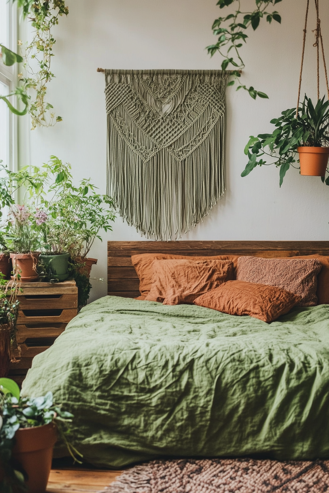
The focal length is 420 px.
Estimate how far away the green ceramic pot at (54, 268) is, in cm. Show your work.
Endpoints: (38, 265), (67, 265)
Real span ≈ 17.1 cm
Apparent span = 67 - 38 = 29 px
Depth = focal length · real span / apparent span = 420 · 17.1 / 29 = 247.7 cm
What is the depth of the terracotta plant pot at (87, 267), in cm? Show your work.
Endpoints: (75, 259), (97, 259)
Real span ≈ 14.7 cm
Apparent span = 97 - 75 = 22 px
Depth = focal length · real span / apparent span = 420 · 14.7 / 22 = 280.6 cm
